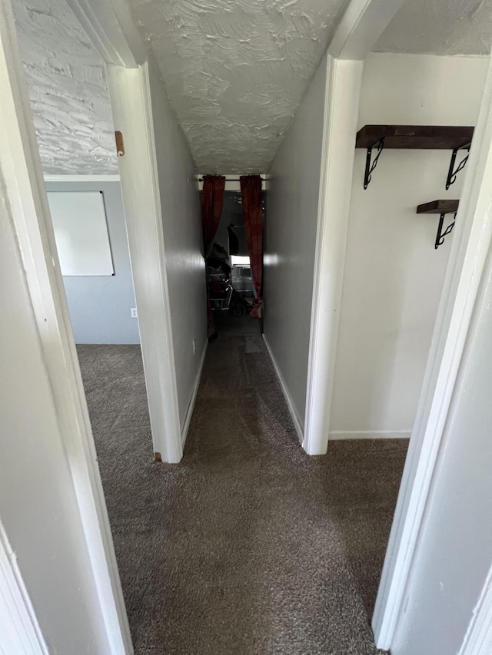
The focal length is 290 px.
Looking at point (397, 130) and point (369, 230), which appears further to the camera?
point (369, 230)

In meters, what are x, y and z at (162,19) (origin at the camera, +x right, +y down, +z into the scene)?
(-0.30, -1.11, 1.04)

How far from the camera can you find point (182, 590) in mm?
1092

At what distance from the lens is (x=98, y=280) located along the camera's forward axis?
355 cm

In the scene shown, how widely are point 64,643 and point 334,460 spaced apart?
1.46 metres

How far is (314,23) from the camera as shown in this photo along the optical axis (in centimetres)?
108

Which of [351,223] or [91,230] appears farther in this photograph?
[91,230]

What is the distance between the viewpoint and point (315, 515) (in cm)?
139

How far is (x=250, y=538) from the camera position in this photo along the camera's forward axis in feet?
4.21

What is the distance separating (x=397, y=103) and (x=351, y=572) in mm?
2079

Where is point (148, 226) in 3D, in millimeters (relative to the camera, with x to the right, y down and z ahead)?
(-454, -471, 1351)

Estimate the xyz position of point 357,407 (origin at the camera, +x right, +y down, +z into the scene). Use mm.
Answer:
(715, 511, 1848)

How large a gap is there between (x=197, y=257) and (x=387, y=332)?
77.1 inches

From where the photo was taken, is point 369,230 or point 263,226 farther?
point 263,226

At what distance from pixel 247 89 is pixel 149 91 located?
55 cm

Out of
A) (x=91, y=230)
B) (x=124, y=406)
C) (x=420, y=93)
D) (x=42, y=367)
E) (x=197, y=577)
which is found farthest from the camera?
(x=91, y=230)

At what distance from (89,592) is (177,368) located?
1140mm

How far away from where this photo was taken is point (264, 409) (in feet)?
7.37

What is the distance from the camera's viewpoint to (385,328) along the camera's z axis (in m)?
1.69

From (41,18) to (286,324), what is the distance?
2.01m

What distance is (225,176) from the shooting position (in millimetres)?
3395

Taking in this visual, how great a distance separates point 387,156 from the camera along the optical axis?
143cm

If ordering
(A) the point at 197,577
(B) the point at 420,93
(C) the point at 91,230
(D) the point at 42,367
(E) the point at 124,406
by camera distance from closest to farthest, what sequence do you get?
1. (D) the point at 42,367
2. (A) the point at 197,577
3. (B) the point at 420,93
4. (E) the point at 124,406
5. (C) the point at 91,230
